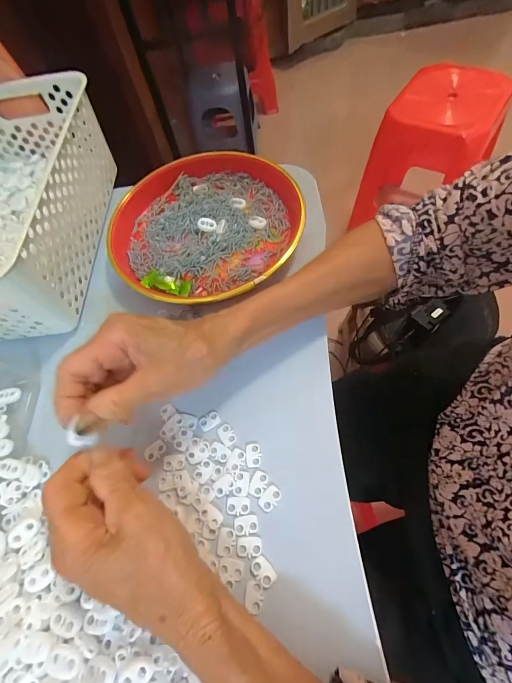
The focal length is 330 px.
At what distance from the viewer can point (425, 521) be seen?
1.489 ft

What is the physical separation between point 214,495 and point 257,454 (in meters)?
0.046

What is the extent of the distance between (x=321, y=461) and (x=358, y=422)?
0.274m

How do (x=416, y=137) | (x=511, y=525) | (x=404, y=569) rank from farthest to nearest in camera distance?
(x=416, y=137), (x=404, y=569), (x=511, y=525)

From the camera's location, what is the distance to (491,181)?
0.805ft

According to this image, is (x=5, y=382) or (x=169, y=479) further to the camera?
(x=5, y=382)

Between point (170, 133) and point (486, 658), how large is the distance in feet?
7.830

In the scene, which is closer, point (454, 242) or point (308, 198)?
point (454, 242)

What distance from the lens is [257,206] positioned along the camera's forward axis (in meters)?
0.400

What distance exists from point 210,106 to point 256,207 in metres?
1.594

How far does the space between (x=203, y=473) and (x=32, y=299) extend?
215 millimetres

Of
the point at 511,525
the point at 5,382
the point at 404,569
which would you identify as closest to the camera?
the point at 511,525

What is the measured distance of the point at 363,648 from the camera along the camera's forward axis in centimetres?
21.4

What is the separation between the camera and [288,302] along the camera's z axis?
0.270 metres

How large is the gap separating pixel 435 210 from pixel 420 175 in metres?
1.334

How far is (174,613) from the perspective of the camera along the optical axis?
18.3cm

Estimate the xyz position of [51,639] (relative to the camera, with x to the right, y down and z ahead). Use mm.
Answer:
(-137, 198, 230)

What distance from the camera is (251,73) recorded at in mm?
2106

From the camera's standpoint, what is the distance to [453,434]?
0.338 m

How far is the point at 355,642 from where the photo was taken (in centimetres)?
21.7

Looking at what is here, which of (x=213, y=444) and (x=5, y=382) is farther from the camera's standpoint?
(x=5, y=382)

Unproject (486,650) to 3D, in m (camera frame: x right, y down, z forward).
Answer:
(0.209, 0.278, 0.311)

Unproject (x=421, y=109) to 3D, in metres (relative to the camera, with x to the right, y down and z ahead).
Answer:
(0.466, -0.657, 0.921)
